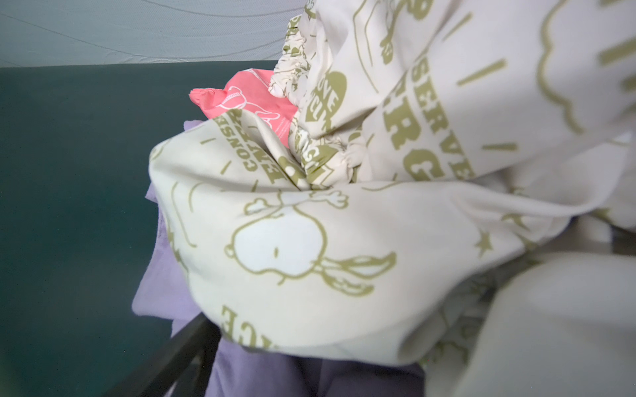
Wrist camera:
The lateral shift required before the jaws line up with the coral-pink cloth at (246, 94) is 2.9 inches left.
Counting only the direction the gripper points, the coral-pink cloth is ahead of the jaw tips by 7.5 inches.
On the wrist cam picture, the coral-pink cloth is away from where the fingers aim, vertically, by 2.7 inches up.
